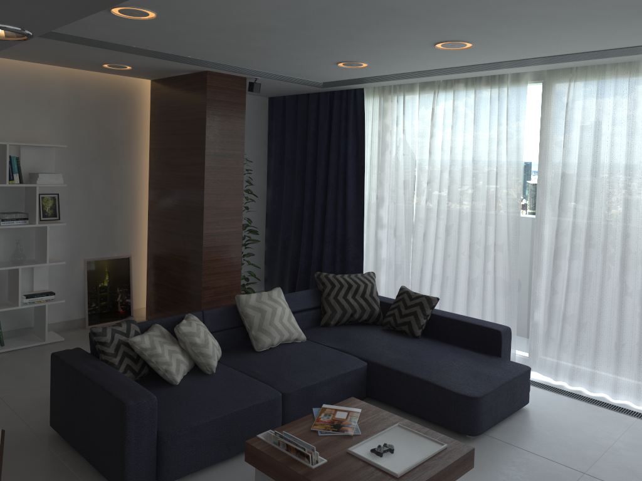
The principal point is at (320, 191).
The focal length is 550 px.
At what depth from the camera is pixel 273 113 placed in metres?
6.97

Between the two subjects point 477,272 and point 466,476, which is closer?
point 466,476

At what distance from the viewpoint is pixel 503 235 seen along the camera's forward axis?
4913 mm

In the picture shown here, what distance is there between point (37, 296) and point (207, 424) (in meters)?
2.79

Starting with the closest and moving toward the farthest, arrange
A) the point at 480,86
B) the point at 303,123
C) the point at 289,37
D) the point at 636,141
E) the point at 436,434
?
the point at 436,434, the point at 289,37, the point at 636,141, the point at 480,86, the point at 303,123

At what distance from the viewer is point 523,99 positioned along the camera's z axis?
4.76m

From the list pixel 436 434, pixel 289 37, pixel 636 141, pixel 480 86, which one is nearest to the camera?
pixel 436 434

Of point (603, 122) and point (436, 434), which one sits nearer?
point (436, 434)

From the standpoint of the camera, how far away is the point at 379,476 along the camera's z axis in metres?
2.45

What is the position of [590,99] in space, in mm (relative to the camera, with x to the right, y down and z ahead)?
(2117, -723, 4354)

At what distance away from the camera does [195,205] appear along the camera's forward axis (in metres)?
5.24

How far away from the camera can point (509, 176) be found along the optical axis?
483cm

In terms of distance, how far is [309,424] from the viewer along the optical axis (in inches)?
115

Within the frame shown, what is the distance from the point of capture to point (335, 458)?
2582mm

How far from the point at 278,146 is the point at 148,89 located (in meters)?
1.70

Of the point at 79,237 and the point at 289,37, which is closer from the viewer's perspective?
the point at 289,37

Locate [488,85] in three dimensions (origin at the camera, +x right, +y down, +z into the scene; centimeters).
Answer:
(151, -96, 501)

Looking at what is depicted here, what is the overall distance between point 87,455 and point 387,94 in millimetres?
4195

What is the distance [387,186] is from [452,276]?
1.17 meters

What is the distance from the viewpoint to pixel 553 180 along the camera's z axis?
4.54 metres

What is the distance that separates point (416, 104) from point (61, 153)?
3499mm

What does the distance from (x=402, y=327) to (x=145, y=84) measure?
3.66 m

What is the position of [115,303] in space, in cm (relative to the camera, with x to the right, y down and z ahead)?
(-213, 117, 575)
